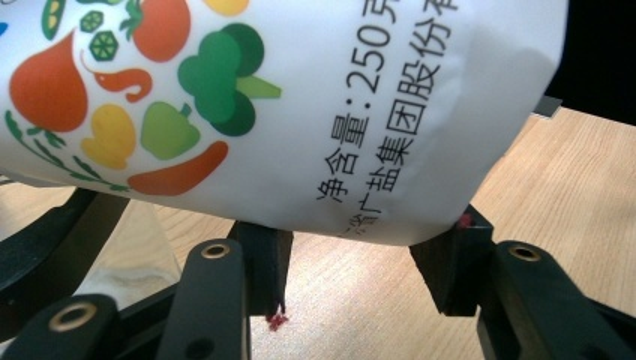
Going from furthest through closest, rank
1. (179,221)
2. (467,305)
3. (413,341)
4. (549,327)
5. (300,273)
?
(179,221)
(300,273)
(413,341)
(467,305)
(549,327)

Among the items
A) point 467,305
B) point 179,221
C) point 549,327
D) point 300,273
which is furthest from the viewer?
point 179,221

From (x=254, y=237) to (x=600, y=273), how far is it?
0.193 meters

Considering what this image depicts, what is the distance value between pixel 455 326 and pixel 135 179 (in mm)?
144

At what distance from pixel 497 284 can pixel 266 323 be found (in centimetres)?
10.9

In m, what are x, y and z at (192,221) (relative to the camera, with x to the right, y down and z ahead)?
(-0.077, 0.024, 0.195)

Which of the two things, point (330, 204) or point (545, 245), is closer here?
point (330, 204)

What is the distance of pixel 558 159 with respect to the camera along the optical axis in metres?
0.249

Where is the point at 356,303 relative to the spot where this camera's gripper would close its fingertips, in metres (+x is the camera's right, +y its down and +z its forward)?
(0.008, 0.053, 0.042)

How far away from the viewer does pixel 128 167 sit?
0.202 ft

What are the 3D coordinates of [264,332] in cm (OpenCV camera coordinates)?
(-2.4, 6.7, 14.3)

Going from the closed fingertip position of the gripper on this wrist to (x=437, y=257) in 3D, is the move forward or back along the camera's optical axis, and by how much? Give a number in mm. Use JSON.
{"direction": "back", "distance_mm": 35}

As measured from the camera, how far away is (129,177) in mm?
63

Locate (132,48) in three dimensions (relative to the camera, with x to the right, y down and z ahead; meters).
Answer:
(-0.031, -0.022, 0.053)

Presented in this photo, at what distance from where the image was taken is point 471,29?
1.91 inches

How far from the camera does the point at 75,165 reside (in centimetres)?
6.2

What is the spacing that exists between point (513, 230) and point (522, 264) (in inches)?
5.87

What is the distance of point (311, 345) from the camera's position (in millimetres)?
139

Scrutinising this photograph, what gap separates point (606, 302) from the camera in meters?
0.156

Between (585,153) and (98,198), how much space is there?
320 millimetres

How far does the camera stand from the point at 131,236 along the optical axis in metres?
0.186

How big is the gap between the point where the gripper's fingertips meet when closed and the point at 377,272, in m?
0.073

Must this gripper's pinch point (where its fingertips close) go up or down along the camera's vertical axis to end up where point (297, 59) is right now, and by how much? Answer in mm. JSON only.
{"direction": "up", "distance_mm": 25}

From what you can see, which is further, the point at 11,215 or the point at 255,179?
the point at 11,215

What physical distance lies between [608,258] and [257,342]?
0.191 meters

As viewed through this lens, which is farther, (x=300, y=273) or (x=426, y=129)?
(x=300, y=273)

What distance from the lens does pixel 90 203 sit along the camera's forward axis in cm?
7.4
